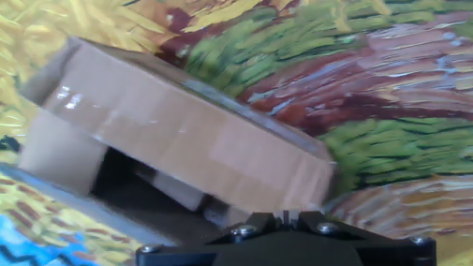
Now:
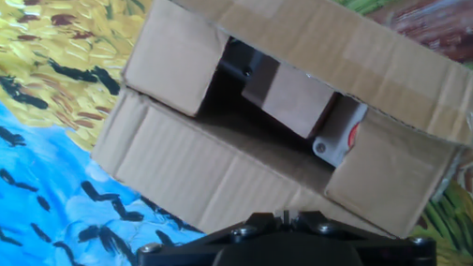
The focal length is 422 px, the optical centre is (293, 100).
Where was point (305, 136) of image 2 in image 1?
[193, 209]
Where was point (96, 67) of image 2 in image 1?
[5, 137]
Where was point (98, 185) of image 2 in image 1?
[14, 248]
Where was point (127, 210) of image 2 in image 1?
out of view
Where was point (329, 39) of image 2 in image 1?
[197, 141]
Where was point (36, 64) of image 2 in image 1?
out of view
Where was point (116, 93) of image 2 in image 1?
hidden
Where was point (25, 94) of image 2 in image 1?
out of view
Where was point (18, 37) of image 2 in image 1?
out of view
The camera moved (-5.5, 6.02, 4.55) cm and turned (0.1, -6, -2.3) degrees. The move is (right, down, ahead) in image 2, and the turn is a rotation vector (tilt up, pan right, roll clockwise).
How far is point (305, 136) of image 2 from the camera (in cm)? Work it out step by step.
Match in image 1: (193, 209)
Lens distortion: small
With the camera's turn undone = (193, 209) rotated by (-0.1, 6, 2.3) degrees = (234, 205)
Parallax in x = 234 − 305 = -71 px
Pixels from centre = 234 − 293 = -59 px
Depth = (focal length × move right − pixels from centre × move ahead) ÷ parallax = (422 × (-5.5) − (-59) × 4.55) ÷ (-71) = (-2321 − (-268.45)) ÷ (-71) = -2052.55 ÷ (-71) = 28.9 cm
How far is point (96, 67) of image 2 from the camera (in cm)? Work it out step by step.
Match in image 1: (5, 137)
Lens distortion: small
With the camera's turn undone = (5, 137) rotated by (-0.1, 6, 2.3) degrees = (64, 125)
Parallax in y = 125 − 67 = 58 px
Pixels from centre = 125 − 100 = 25 px
Depth = (focal length × move down − pixels from centre × move ahead) ÷ parallax = (422 × 6.02 − 25 × 4.55) ÷ 58 = (2540.44 − 113.75) ÷ 58 = 2426.69 ÷ 58 = 41.8 cm
